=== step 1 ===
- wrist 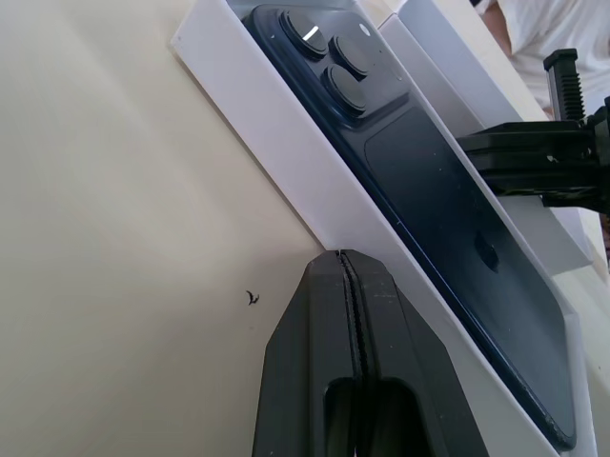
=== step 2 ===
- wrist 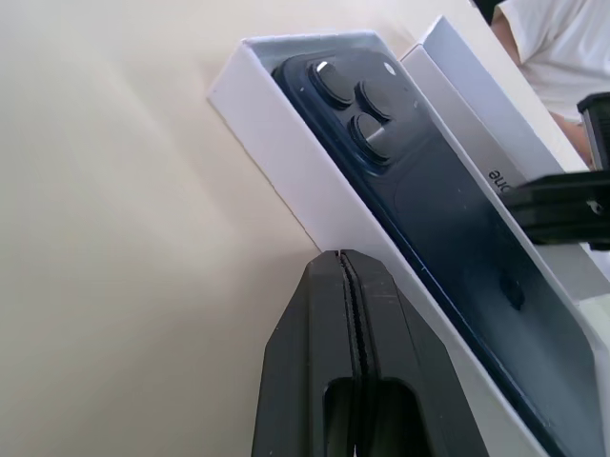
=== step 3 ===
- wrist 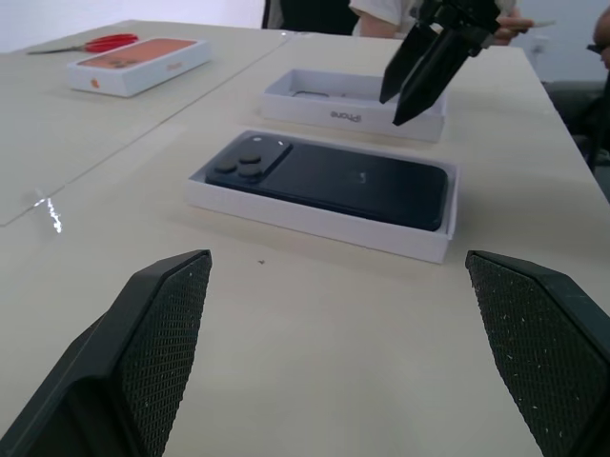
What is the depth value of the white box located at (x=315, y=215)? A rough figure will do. Looks like 23 cm.
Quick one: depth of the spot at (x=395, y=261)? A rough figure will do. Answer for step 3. 22 cm, roughly.
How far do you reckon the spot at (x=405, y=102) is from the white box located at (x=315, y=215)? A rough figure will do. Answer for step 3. I get 13 cm.
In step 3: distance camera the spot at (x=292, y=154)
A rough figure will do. Around 28 cm.
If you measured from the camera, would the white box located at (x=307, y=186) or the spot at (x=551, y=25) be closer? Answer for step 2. The white box located at (x=307, y=186) is nearer the lens.
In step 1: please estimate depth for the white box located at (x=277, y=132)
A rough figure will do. Estimated at 10 cm.
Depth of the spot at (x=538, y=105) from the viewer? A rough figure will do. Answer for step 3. Its depth is about 42 cm.
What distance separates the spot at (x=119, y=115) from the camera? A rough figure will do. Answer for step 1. I'd estimate 9 cm.
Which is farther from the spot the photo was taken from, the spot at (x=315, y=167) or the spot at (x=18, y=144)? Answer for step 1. The spot at (x=315, y=167) is further.
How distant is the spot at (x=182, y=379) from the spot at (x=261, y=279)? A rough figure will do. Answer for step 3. It's about 13 cm.
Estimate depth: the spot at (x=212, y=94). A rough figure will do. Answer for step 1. Somewhere near 10 cm.
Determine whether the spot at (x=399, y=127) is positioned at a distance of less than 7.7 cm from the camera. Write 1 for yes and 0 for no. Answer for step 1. 0
